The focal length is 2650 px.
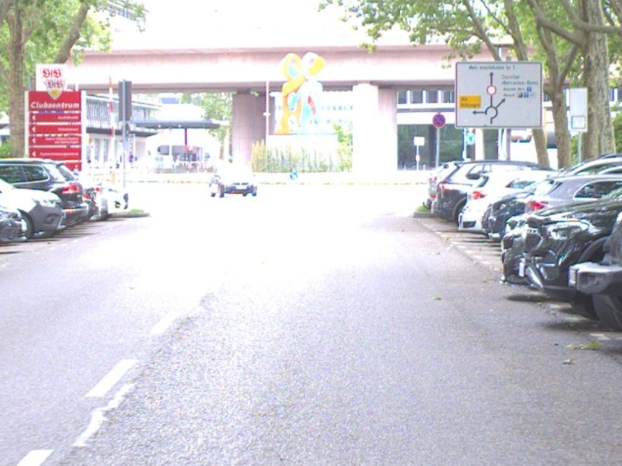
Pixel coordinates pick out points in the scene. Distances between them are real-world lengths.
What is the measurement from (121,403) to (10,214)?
3016 cm

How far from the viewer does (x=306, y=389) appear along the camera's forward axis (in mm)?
18320

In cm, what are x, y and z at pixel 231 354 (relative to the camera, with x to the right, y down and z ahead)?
(-64, 97, 2143)

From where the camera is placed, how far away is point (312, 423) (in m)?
15.9

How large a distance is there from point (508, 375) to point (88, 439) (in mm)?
5332

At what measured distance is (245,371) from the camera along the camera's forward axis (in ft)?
64.8

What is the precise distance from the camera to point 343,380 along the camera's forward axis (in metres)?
19.1

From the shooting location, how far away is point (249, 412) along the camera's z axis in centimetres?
1659

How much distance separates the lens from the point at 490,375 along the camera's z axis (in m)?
19.6

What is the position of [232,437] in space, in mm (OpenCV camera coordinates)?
(-441, 1153, 15052)

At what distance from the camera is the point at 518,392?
60.3ft

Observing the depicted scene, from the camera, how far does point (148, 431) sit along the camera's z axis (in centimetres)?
1521

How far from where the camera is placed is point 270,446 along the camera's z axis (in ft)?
48.0

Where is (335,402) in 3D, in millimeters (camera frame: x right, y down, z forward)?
(160, 1098, 17304)

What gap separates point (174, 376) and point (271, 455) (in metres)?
5.04
